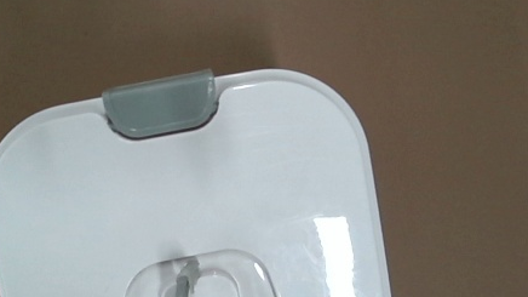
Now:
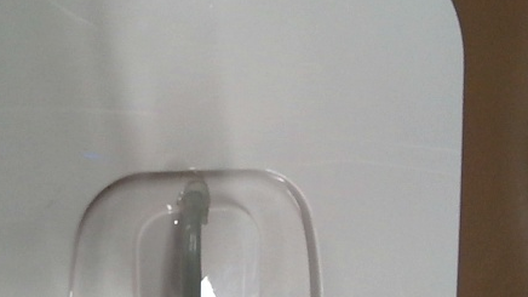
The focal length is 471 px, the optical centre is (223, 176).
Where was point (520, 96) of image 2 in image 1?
out of view
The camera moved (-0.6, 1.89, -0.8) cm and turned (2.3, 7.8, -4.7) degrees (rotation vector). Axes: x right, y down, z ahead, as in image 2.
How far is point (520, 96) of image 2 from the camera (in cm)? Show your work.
Same point in image 1: out of view, so can't triangulate
Depth by eye ≈ 50.3 cm
